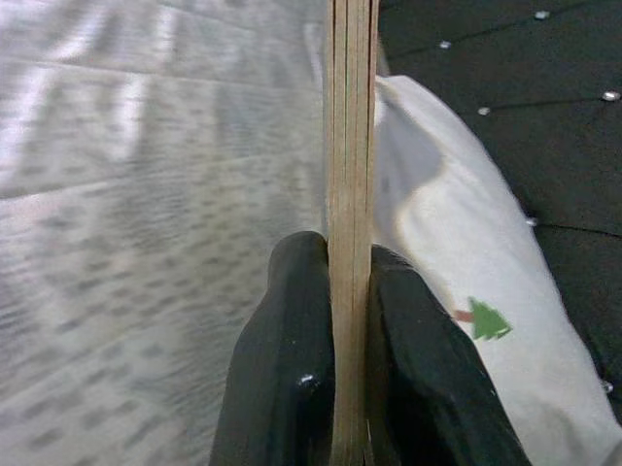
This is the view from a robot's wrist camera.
How much distance separates the camera from the spot at pixel (234, 23)? Answer: 533 mm
Work out how far the spot at pixel (11, 237) is from the spot at pixel (120, 112). Answer: 138 mm
Less than 120 mm from the camera: is that where the spot at pixel (176, 290) is? (yes/no) Answer: No
For my depth test, please say which of the spot at pixel (352, 218) and the spot at pixel (11, 237) is the farther object. Answer: The spot at pixel (11, 237)
